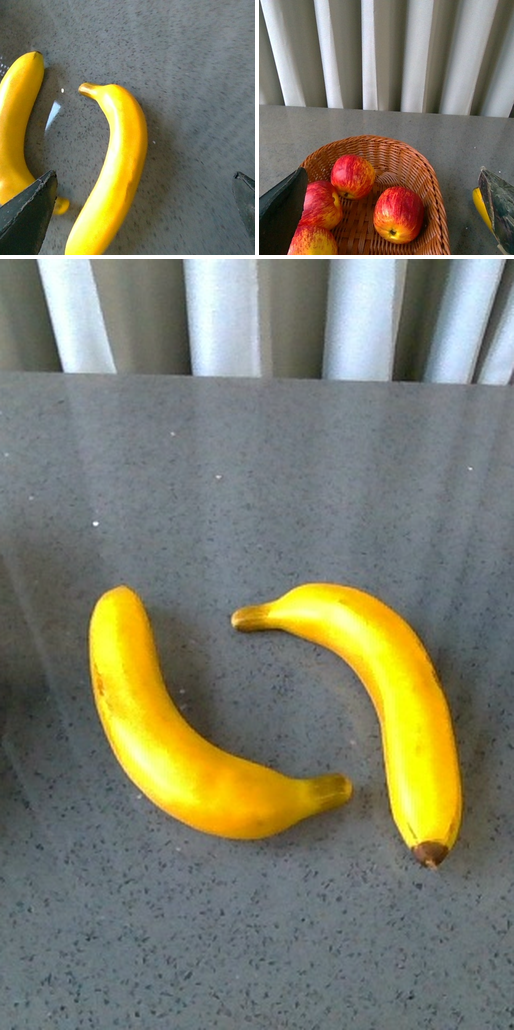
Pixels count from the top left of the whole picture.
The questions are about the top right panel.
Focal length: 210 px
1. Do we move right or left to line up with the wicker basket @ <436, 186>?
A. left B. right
B.
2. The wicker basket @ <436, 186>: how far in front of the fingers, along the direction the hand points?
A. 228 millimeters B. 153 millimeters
B.
